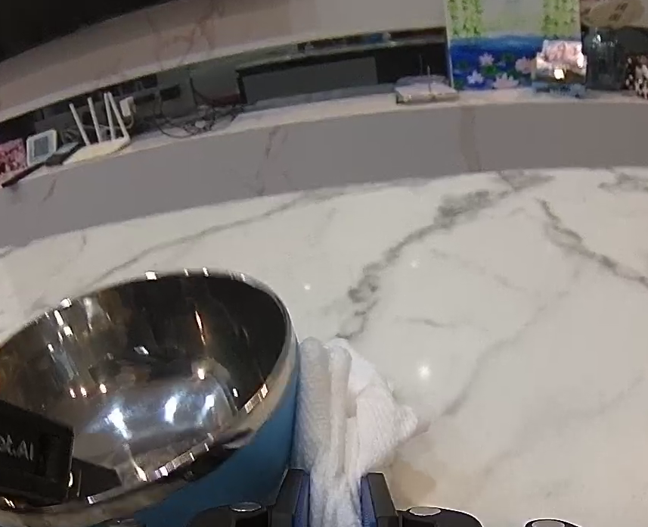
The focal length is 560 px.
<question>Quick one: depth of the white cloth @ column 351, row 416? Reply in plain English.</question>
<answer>The white cloth @ column 351, row 416 has a depth from the camera of 0.15 m.</answer>
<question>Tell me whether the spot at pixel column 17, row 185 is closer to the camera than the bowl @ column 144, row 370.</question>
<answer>No</answer>
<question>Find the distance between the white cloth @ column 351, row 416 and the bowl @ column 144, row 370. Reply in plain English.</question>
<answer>Taking depth into account, the white cloth @ column 351, row 416 and the bowl @ column 144, row 370 are 0.11 m apart.</answer>
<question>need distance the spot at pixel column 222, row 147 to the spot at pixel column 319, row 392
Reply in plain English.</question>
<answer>The distance separating the spot at pixel column 222, row 147 and the spot at pixel column 319, row 392 is roughly 1.39 m.</answer>
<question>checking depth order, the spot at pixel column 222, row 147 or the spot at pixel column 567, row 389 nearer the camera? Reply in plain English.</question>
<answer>Out of the spot at pixel column 222, row 147 and the spot at pixel column 567, row 389, closest to the camera is the spot at pixel column 567, row 389.</answer>
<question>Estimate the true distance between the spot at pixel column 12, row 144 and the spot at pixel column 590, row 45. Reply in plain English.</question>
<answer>The actual distance between the spot at pixel column 12, row 144 and the spot at pixel column 590, row 45 is close to 1.90 m.</answer>
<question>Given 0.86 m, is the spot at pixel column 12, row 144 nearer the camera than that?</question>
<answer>No</answer>
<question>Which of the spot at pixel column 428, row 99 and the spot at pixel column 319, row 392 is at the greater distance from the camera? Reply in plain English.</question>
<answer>Of the pair the spot at pixel column 428, row 99 and the spot at pixel column 319, row 392, the one farther out is the spot at pixel column 428, row 99.</answer>
